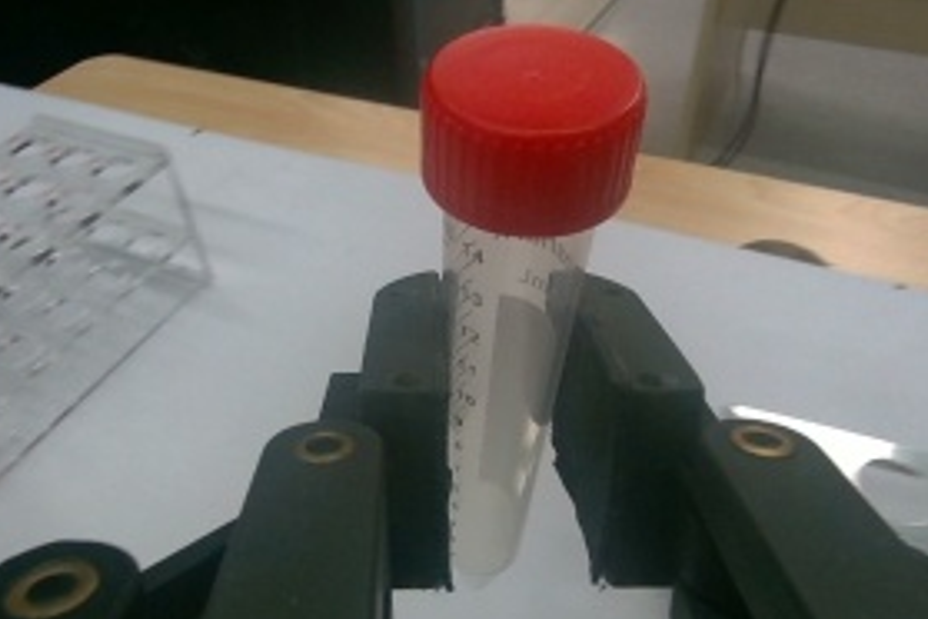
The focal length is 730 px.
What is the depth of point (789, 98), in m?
1.840
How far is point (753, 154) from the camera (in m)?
1.655
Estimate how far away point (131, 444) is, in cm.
28.2
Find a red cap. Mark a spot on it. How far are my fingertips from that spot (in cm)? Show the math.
Where the fingertips would meet: pixel (505, 385), depth ≈ 11.2 cm
Red cap: pixel (530, 91), depth ≈ 6.0 cm
Forward = object depth − fingertip depth = 6.0 − 11.2 = -5.2 cm
Right of the fingertips ≈ -0.2 cm
Down from the fingertips ≈ -2.7 cm
Straight-line distance = √(forward² + right² + down²) = √((-5.2)² + (-0.2)² + (-2.7)²) = 5.9 cm
